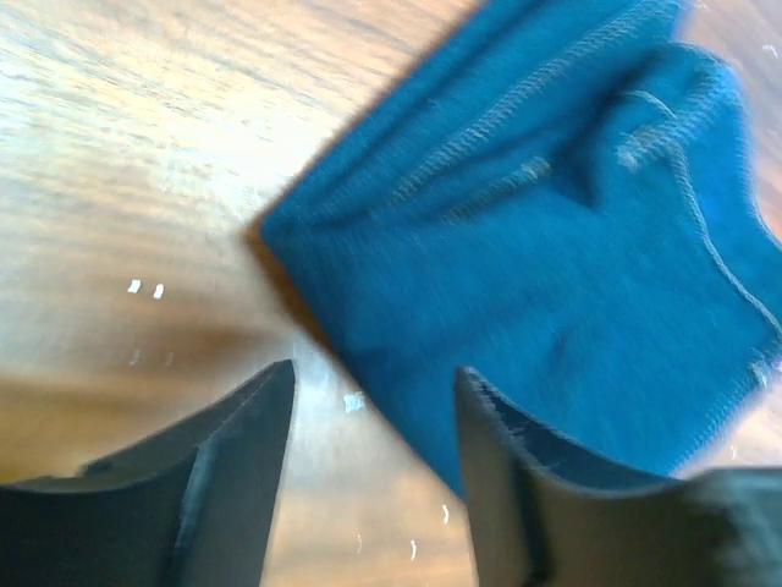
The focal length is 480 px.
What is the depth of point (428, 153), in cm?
17.7
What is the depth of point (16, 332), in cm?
13.5
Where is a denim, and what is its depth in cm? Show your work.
Location: (535, 219)
Endpoints: (382, 413), (740, 97)
Span in pixels = √((740 − 382)² + (413 − 97)²) = 478 px
Real span ≈ 20.3 cm
Depth = focal length × real span ÷ span in pixels = 480 × 20.3 ÷ 478 = 20.4 cm
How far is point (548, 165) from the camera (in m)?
0.198
